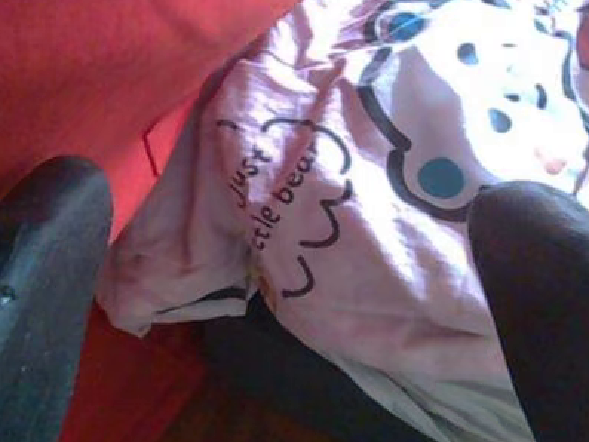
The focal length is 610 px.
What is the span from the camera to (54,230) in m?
0.074

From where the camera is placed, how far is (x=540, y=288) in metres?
0.085

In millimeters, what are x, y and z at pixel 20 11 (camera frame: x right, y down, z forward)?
(-38, -29, 77)

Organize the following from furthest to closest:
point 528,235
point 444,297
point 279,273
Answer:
point 279,273
point 444,297
point 528,235

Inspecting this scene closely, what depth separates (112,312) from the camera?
49.3 cm

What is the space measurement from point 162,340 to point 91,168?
0.538 m

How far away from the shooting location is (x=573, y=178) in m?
0.372

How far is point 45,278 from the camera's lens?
6.8cm

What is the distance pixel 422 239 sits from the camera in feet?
1.177

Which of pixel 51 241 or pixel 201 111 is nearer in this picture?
pixel 51 241

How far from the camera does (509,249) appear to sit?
3.69 inches

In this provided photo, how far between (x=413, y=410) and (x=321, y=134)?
246mm

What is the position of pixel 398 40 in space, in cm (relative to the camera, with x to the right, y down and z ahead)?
(7.1, -12.5, 41.1)

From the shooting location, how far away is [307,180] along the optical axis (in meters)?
0.383

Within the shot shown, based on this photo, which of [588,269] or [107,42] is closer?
[588,269]

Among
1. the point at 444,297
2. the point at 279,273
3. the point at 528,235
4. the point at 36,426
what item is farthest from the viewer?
the point at 279,273

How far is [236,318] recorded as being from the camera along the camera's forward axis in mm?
535

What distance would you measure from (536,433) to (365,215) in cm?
28.2

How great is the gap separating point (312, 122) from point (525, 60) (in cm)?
15.9

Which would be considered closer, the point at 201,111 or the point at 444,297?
the point at 444,297

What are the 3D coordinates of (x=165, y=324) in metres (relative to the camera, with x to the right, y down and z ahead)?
(-0.130, 0.102, 0.595)

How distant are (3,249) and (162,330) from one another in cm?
54.3

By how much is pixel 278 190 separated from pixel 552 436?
1.041ft
